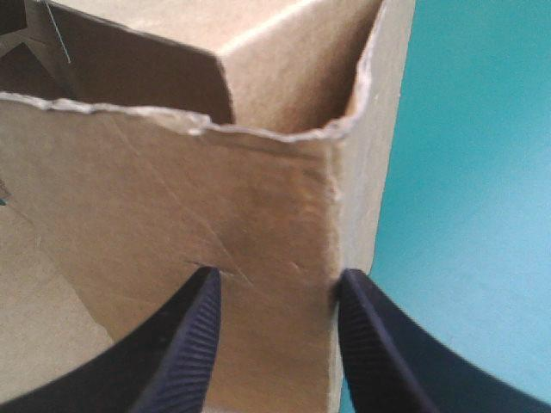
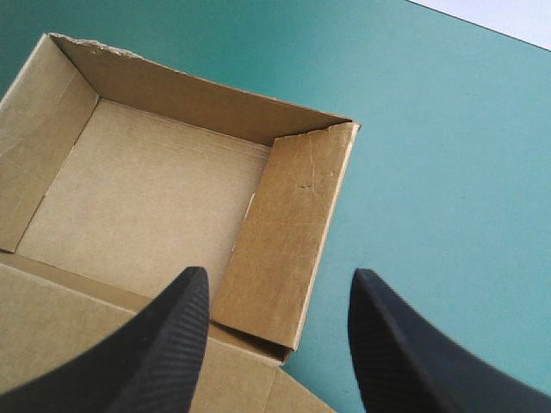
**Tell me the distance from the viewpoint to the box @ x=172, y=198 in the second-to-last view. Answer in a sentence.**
The box @ x=172, y=198 in the second-to-last view appears at a camera distance of 11.0 centimetres.

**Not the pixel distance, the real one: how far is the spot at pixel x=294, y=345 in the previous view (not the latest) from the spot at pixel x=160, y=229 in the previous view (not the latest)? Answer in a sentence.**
Measured in 3D, the distance from the spot at pixel x=294, y=345 in the previous view (not the latest) to the spot at pixel x=160, y=229 in the previous view (not the latest) is 5.7 centimetres.

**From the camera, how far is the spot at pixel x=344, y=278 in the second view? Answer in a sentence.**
From the lens, the spot at pixel x=344, y=278 in the second view is about 41.0 centimetres away.

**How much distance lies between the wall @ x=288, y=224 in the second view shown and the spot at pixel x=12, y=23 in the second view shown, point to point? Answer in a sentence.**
The distance separating the wall @ x=288, y=224 in the second view shown and the spot at pixel x=12, y=23 in the second view shown is roughly 41.6 centimetres.

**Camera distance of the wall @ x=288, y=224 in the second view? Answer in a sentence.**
The camera is separated from the wall @ x=288, y=224 in the second view by 35.3 centimetres.

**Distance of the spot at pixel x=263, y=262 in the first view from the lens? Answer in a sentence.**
Along the camera's viewing axis, the spot at pixel x=263, y=262 in the first view is 11.3 centimetres out.

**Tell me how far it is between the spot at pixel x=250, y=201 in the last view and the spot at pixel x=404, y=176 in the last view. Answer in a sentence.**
distance from the spot at pixel x=250, y=201 in the last view to the spot at pixel x=404, y=176 in the last view is roughly 16.2 centimetres

